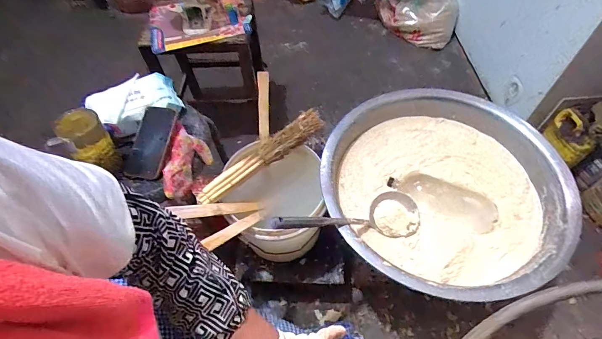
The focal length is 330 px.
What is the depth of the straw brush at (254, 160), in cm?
78.4
